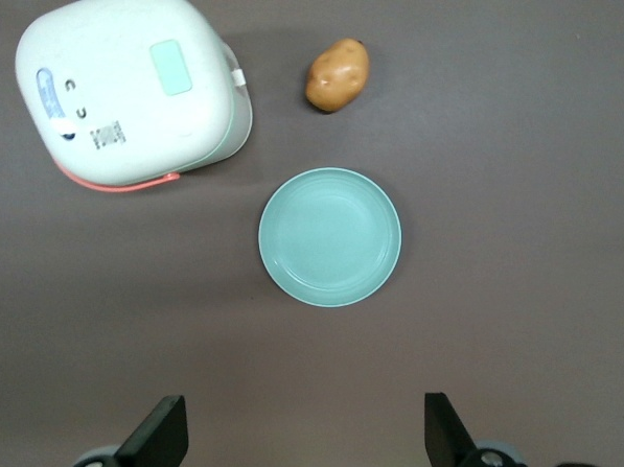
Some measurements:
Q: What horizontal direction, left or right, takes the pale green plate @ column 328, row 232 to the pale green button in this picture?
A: Left.
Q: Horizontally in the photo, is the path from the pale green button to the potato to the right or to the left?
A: Right.
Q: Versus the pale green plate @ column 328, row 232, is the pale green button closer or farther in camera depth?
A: Closer.
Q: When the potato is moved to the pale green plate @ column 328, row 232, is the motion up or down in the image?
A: Down.
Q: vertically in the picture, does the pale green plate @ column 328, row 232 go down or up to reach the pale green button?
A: Up.
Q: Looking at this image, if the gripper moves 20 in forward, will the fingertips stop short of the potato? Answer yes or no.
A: No.
